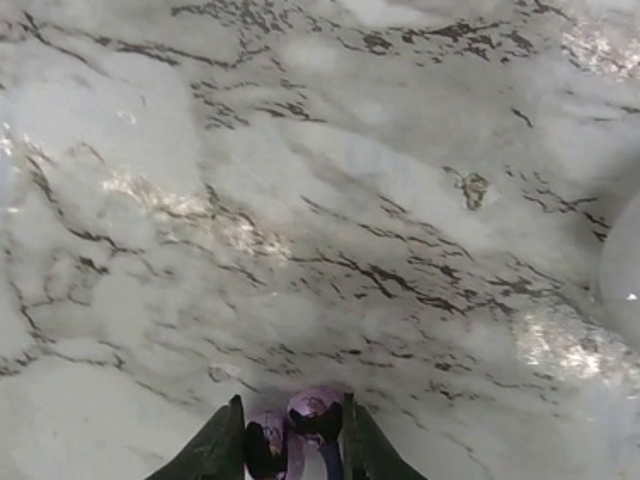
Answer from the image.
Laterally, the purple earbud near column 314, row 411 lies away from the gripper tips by 0.4 cm to the right.
